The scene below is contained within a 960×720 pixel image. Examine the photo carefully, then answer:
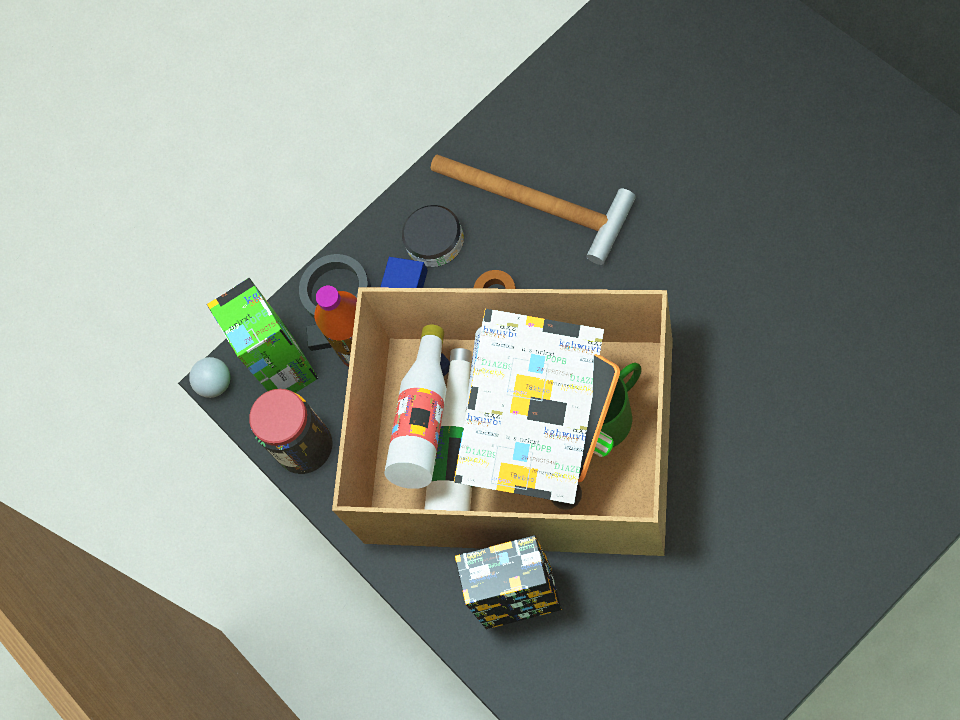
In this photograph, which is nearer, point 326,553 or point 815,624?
point 815,624

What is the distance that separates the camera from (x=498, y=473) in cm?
184.3

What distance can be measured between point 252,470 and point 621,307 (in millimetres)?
1278

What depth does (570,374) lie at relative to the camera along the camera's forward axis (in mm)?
1855

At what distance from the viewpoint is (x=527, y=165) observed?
2156mm

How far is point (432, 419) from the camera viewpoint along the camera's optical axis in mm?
1884

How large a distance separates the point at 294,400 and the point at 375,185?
1.312 metres

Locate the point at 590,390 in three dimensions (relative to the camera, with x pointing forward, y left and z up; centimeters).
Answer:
(185.2, -13.8, -3.8)

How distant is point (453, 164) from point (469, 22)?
4.025 ft

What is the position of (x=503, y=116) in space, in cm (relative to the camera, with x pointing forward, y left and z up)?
(219.2, -3.5, 35.9)

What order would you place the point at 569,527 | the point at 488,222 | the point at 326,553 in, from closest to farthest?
the point at 569,527
the point at 488,222
the point at 326,553

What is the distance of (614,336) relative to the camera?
2013mm

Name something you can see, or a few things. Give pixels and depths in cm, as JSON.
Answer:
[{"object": "block", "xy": [316, 338], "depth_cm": 209.1}, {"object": "can", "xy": [433, 235], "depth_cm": 210.0}]

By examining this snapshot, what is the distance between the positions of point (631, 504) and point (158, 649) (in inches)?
28.07

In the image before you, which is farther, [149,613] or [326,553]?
[326,553]

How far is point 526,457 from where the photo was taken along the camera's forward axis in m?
1.844

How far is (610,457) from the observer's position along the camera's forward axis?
197.5cm

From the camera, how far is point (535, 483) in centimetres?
184.1
